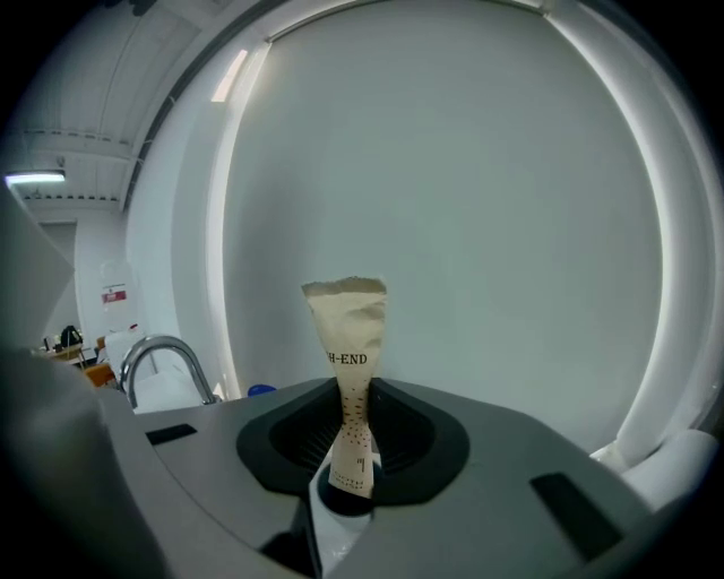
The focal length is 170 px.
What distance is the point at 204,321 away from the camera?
405 millimetres

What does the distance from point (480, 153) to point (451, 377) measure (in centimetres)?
43.1

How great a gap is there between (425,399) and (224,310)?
61.4 centimetres

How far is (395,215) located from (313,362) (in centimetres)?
36.0

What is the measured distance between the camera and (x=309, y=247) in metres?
0.347

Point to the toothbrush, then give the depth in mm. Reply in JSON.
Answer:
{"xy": [345, 340], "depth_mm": 93}

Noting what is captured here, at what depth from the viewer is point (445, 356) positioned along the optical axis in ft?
0.952

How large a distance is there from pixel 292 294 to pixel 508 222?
45.5 cm

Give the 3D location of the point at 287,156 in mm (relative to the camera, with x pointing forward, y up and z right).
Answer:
(339, 333, -183)

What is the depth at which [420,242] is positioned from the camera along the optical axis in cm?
28.3

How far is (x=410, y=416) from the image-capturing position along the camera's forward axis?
0.212 feet

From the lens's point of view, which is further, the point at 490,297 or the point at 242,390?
the point at 242,390

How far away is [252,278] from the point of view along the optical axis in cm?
40.6

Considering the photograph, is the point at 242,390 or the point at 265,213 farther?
the point at 242,390

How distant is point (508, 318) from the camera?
0.249 metres

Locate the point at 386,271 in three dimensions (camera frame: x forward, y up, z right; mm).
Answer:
(306, 34, 45)

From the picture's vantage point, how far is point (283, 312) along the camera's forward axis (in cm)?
38.6
